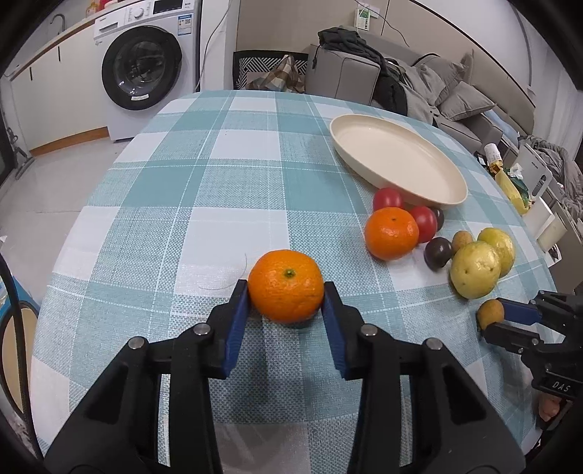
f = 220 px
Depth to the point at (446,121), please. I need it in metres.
Approximately 0.927 metres
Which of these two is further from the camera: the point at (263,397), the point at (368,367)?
The point at (263,397)
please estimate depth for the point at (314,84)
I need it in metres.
Approximately 1.082 metres
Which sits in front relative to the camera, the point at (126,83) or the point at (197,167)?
The point at (197,167)
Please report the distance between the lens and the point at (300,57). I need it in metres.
Approximately 1.155 metres
